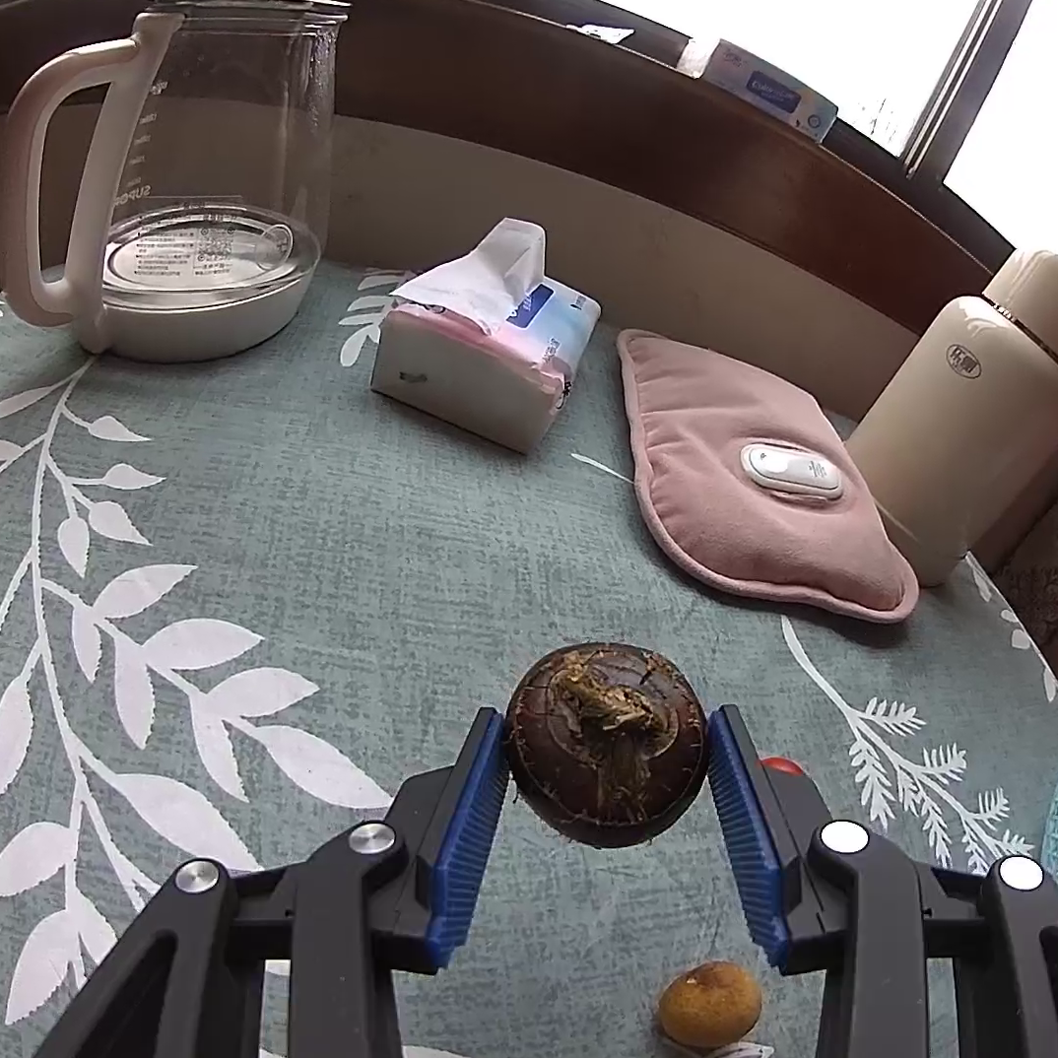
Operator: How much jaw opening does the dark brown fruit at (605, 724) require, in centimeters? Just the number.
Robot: 4
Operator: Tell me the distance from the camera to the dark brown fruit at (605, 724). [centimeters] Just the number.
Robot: 11
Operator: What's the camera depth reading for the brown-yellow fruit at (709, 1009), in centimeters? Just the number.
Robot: 12
